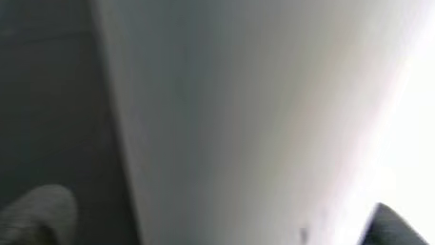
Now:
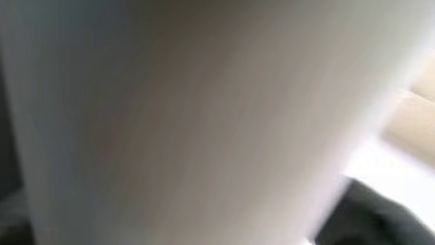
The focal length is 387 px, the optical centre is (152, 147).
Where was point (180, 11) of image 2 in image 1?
out of view
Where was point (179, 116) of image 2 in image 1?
out of view
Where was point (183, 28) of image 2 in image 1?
out of view
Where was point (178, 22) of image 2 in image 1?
out of view
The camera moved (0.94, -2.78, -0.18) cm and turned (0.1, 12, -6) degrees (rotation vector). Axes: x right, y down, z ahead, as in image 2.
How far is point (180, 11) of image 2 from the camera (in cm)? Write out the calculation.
Same point in image 1: out of view, so can't triangulate
Depth ≈ 4.5 cm
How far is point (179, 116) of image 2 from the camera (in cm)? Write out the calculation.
Same point in image 1: out of view, so can't triangulate
Depth ≈ 5.2 cm
